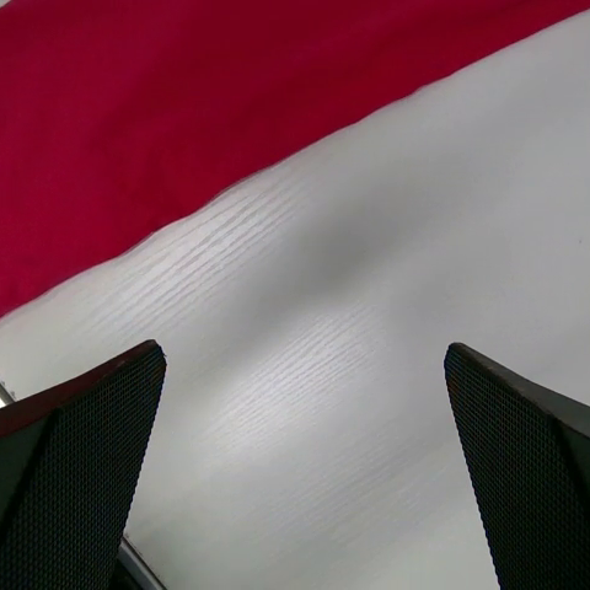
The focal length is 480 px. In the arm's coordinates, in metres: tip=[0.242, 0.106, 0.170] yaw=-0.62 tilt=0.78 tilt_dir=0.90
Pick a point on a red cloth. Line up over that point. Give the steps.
Red cloth: at (80, 123)
Where the gripper would land: (291, 298)
Offset right in the image ≈ -0.127 m
Offset up in the image ≈ 0.105 m
Image right, in the arm's axes = (cos(yaw), sin(yaw)) = (cos(-0.62), sin(-0.62)) = (0.814, -0.581)
Image up, in the arm's axes = (-sin(yaw), cos(yaw)) = (0.581, 0.814)
Move = offset right × image right + offset up × image up = -0.127 × (0.814, -0.581) + 0.105 × (0.581, 0.814) = (-0.042, 0.159) m
Target = tip + move = (0.242, 0.106) + (-0.042, 0.159) = (0.200, 0.265) m
Distance to move = √((-0.042)² + 0.159²) = 0.164 m
Already lined up (within 0.02 m)? 0.164 ≥ 0.02, so no
